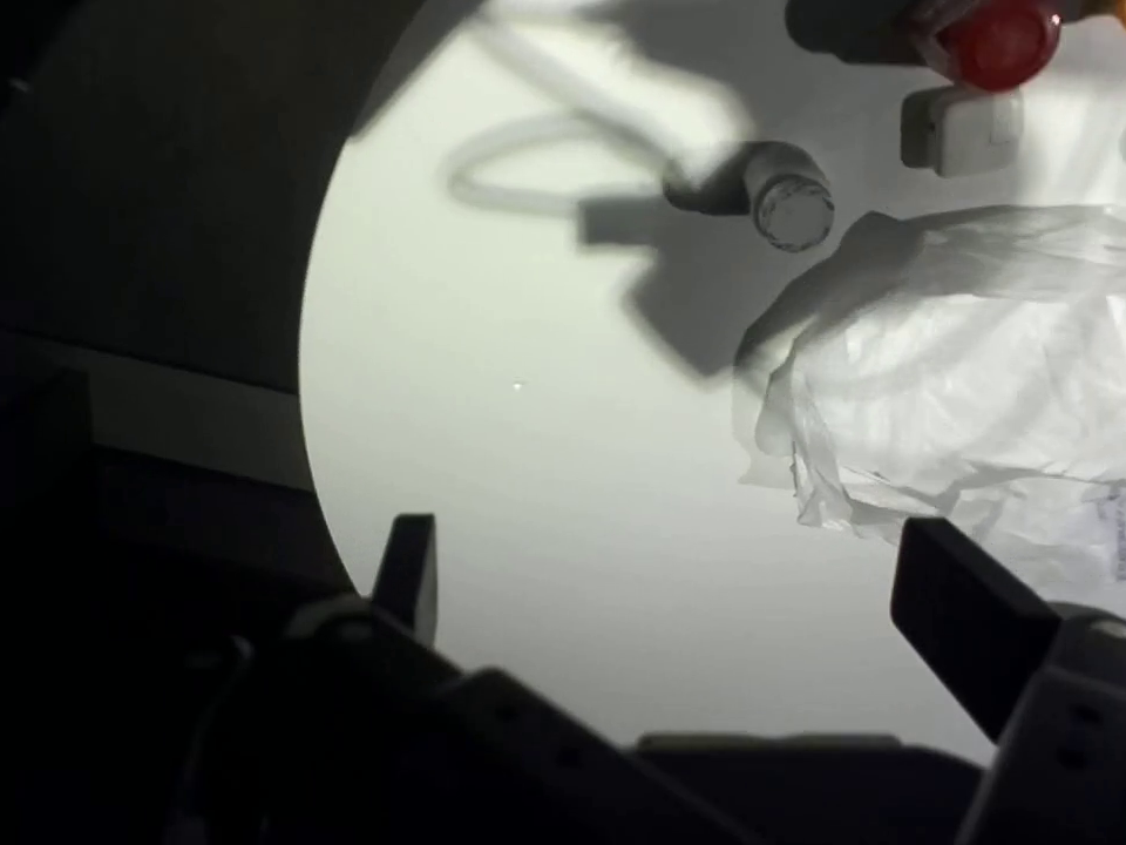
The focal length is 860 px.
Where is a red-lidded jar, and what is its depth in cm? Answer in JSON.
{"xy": [985, 39], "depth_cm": 41.2}
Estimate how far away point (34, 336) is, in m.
1.692
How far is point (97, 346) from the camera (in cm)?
168.8
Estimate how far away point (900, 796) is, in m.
0.088
